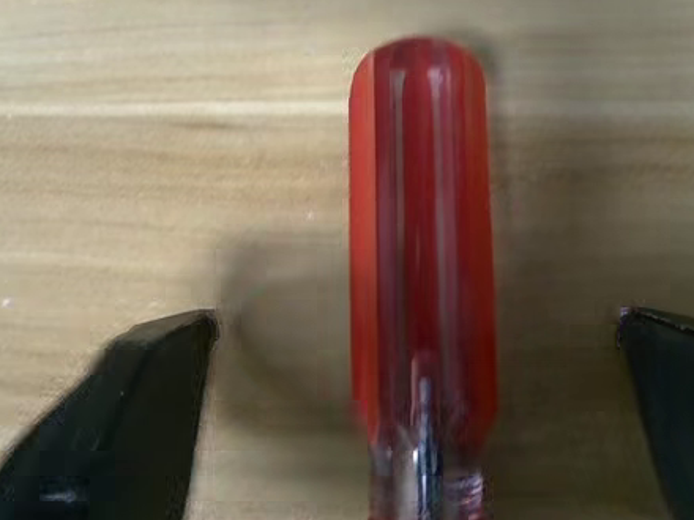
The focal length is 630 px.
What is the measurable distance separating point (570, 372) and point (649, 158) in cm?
4.0

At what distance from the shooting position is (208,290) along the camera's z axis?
11.4cm

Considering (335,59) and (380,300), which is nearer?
(380,300)

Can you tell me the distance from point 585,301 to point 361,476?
0.047 meters

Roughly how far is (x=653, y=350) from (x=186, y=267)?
8.0 cm

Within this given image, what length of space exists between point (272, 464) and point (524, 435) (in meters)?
0.042

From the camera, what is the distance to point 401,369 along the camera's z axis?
8.8 centimetres

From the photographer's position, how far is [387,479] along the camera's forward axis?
88 millimetres

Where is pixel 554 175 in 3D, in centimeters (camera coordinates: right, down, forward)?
(3.6, -1.5, 10.7)

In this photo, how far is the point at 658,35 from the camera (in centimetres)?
11.0

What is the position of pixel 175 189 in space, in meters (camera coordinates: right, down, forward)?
(-0.032, -0.013, 0.119)

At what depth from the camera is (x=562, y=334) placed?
0.335 ft

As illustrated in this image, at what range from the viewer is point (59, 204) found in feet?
0.399

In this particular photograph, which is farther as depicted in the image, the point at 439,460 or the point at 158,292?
the point at 158,292

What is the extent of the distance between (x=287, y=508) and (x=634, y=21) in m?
0.105

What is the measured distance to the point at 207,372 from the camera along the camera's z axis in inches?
3.74

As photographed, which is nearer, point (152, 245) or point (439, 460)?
point (439, 460)

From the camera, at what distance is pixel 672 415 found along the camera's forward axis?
0.083m

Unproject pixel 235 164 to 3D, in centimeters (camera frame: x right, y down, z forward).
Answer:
(-2.1, -1.8, 11.8)

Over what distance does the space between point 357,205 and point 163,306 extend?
0.141 feet

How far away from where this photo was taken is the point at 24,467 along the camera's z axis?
0.063 metres
